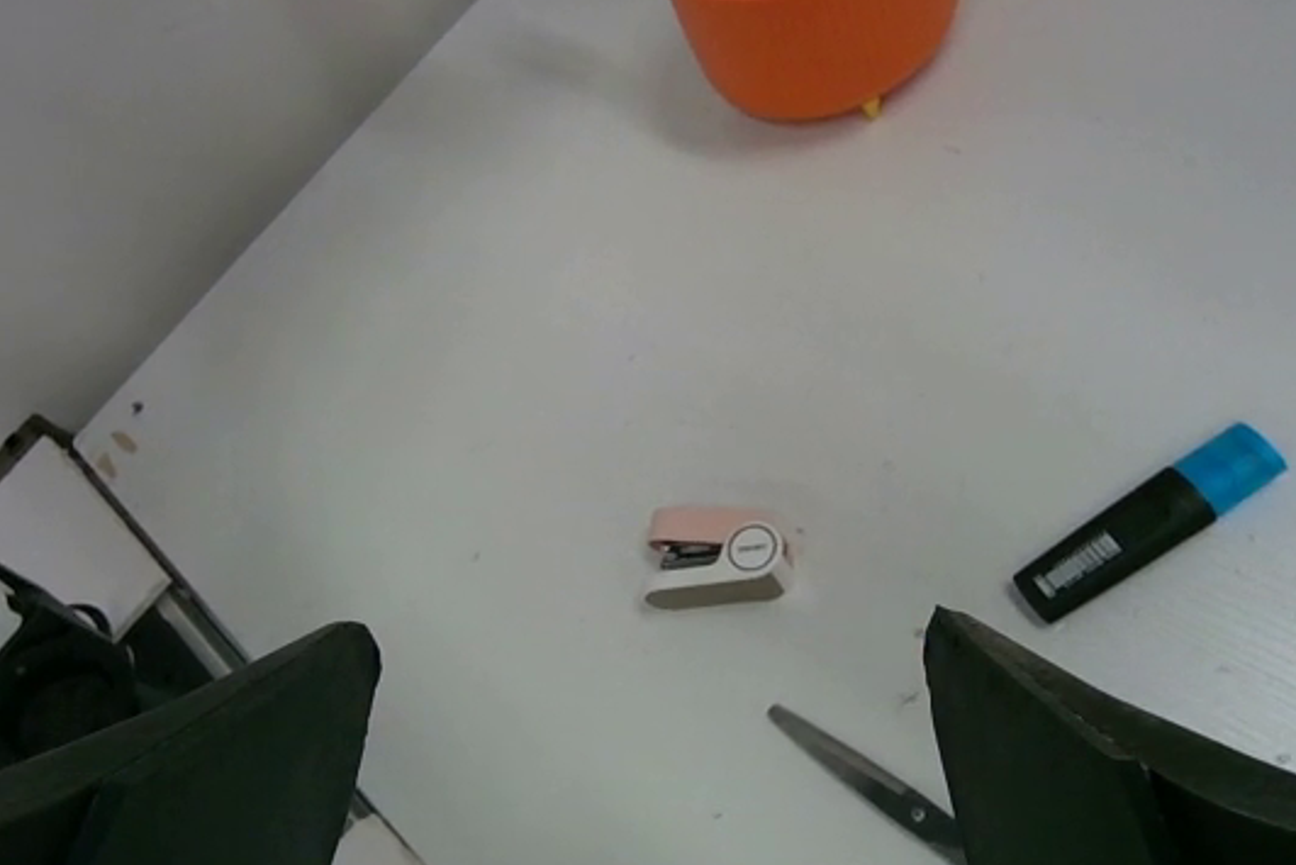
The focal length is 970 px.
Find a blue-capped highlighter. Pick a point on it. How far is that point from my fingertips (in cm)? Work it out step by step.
Where the fingertips would meet: at (648, 638), depth ≈ 14.9 cm
Blue-capped highlighter: at (1238, 464), depth ≈ 35.5 cm
Ahead = object depth − fingertip depth = 35.5 − 14.9 = 20.6 cm
Right of the fingertips ≈ 21.2 cm
Down from the fingertips ≈ -3.8 cm
Distance = √(ahead² + right² + down²) = √(20.6² + 21.2² + (-3.8)²) = 29.8 cm
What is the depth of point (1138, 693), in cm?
34.8
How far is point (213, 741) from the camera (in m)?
0.098
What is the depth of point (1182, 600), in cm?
35.6
